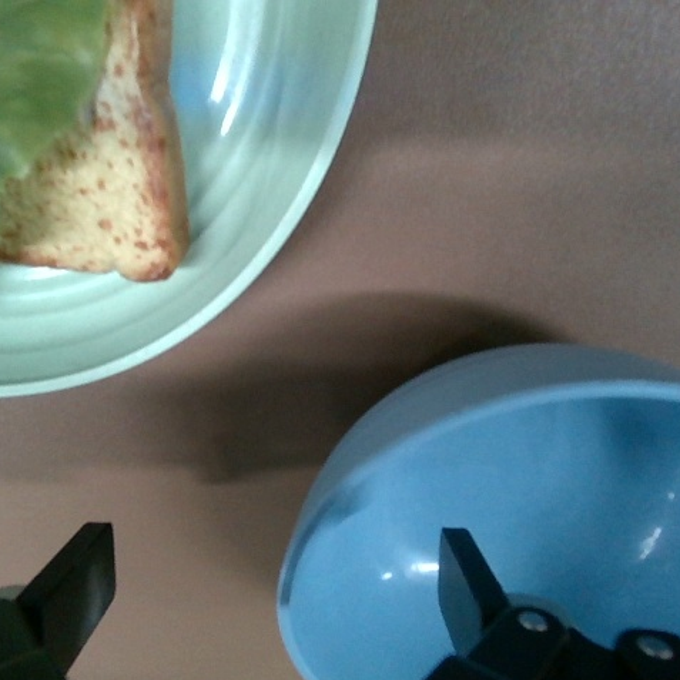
Prompt: Must the end effector translate rightward to align with the blue bowl at pixel column 593, row 486? Answer yes or no.
Response: yes

Prompt: If the end effector travels 1 inch straight along where it's pointed, does it stop short of the blue bowl at pixel column 593, row 486? Answer yes or no.
Response: no

Prompt: In the eye-in-hand camera, how far vertically is the blue bowl at pixel column 593, row 486 from the gripper's approach line? Answer in a sentence.
Response: In the gripper frame, the vertical correction needed to align with the blue bowl at pixel column 593, row 486 is 0.6 inches up.

